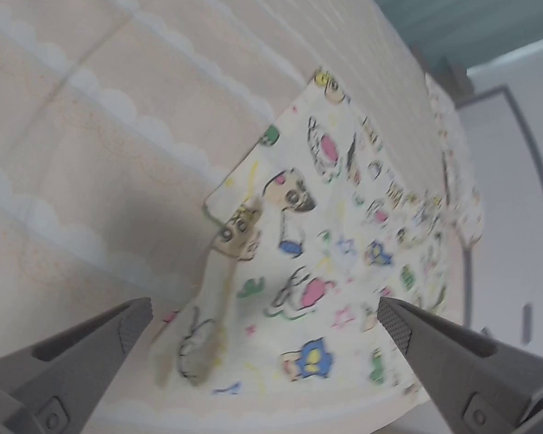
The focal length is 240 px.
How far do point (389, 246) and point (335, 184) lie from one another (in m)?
0.149

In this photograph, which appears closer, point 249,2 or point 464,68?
point 249,2

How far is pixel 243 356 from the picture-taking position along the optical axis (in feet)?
0.446

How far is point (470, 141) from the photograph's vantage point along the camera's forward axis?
101.4cm

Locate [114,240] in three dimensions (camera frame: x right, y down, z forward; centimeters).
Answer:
(-8.1, 1.4, 11.0)

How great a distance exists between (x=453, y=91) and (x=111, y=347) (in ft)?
5.915

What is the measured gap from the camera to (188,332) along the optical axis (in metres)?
0.128

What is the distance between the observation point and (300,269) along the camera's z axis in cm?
17.4

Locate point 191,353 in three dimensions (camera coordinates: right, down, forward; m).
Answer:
(-0.045, 0.080, 0.125)

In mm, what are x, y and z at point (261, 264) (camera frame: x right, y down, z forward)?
(-6, 31, 152)

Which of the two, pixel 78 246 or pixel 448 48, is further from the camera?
pixel 448 48

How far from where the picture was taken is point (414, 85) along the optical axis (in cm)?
72.3

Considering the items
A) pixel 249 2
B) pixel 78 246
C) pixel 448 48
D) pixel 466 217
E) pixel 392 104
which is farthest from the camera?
pixel 448 48

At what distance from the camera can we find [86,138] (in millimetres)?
103

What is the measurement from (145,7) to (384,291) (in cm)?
38.6

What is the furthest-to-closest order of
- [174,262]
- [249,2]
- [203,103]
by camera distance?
[249,2]
[203,103]
[174,262]

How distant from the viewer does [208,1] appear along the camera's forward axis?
0.165 metres

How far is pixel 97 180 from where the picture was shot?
10.6 cm

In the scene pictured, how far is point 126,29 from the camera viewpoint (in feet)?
0.383

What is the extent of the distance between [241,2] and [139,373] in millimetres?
330

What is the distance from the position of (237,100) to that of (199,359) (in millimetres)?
184

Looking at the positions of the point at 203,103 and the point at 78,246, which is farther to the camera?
the point at 203,103

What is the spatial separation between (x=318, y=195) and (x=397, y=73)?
642mm
